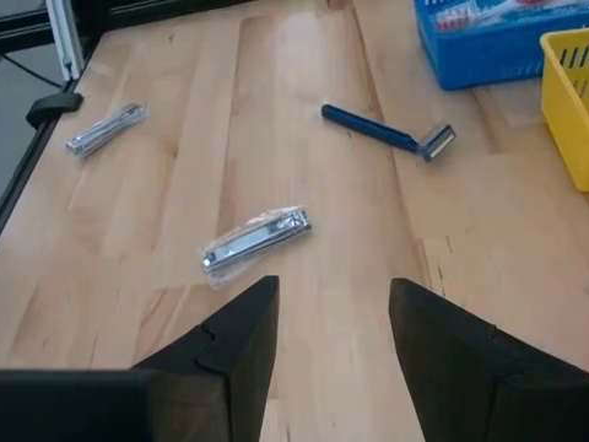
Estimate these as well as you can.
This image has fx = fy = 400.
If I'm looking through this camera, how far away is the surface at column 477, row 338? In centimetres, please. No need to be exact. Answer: 7 centimetres
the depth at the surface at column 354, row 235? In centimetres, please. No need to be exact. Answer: 27 centimetres
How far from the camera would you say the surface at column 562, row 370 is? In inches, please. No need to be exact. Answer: 2 inches
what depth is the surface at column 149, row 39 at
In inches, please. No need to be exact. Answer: 20 inches
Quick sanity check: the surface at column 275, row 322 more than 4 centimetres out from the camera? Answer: Yes
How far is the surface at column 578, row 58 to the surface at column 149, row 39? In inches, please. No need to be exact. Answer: 18 inches
